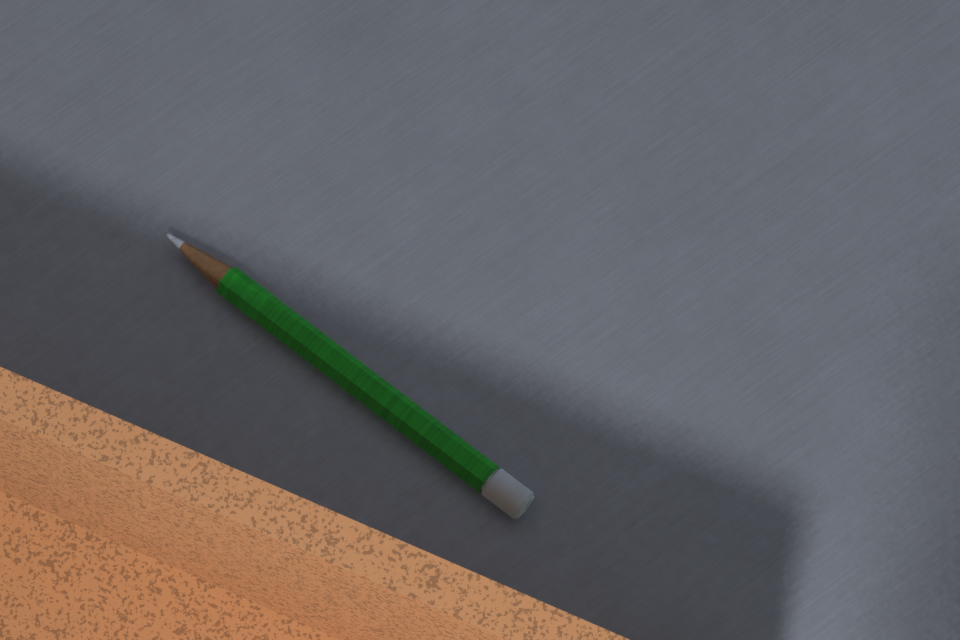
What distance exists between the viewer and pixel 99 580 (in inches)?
45.35

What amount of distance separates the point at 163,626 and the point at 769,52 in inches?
10.21

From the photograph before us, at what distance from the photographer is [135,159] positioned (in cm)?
119.1

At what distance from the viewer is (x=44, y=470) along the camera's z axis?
1092 mm

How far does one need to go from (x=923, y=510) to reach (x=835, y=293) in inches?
2.85

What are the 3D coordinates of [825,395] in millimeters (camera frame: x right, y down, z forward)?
(105, 23, 1168)

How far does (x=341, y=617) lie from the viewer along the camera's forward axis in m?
1.108

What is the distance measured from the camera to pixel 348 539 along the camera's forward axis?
40.74 inches

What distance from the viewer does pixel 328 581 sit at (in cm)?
106.2

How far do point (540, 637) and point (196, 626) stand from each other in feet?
0.517

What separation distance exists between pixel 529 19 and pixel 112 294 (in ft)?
0.512

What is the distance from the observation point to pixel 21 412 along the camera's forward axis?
3.430 ft

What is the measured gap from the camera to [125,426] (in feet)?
3.425

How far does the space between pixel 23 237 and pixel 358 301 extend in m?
0.106

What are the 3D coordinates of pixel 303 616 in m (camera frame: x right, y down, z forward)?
(-0.052, 0.088, 1.135)

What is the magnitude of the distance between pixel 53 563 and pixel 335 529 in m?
0.149

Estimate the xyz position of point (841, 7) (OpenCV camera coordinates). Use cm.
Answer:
(11.3, -9.8, 120.2)

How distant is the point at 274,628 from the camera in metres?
1.147
